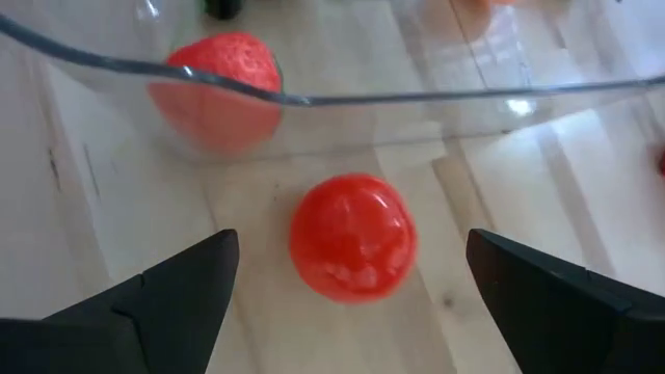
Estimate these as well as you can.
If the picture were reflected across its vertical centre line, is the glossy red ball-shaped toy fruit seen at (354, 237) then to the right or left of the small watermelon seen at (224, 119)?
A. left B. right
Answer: A. left
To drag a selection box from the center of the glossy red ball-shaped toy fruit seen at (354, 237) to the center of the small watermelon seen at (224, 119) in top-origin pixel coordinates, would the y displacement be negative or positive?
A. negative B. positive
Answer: A. negative
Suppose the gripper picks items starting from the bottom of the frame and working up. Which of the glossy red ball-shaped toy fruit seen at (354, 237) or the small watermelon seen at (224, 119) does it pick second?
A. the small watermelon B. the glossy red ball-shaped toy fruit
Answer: A. the small watermelon
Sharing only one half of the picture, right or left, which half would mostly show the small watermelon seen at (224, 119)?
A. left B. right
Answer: A. left
